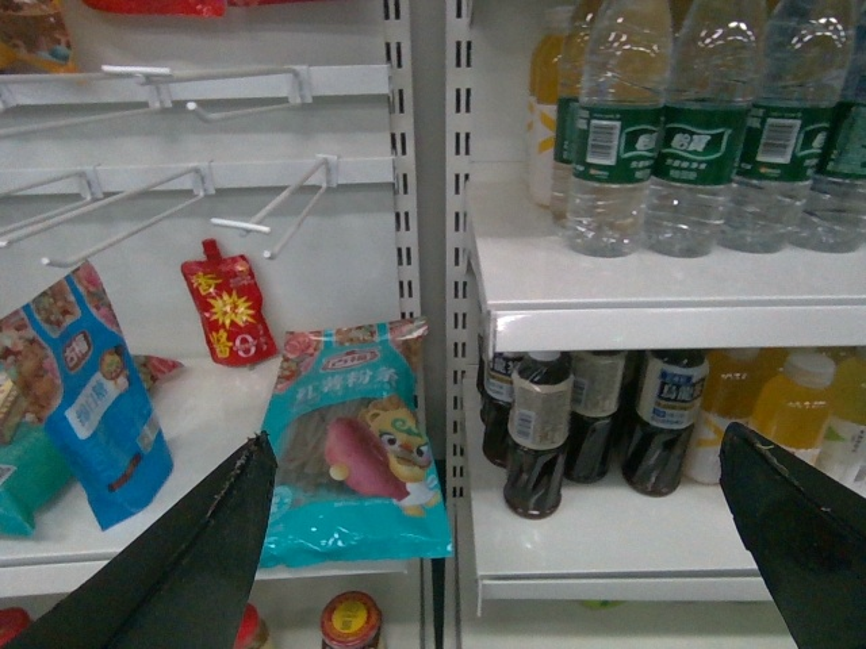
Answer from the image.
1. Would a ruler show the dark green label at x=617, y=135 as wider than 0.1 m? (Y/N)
N.
